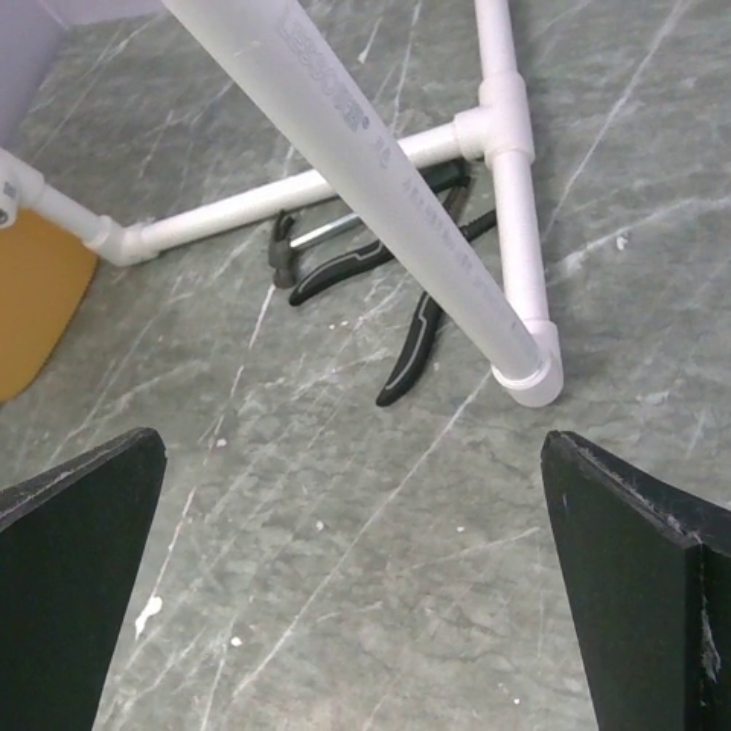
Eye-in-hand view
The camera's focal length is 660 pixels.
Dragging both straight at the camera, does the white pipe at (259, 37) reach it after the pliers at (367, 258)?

no

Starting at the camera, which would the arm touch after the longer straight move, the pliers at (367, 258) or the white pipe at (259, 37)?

the pliers

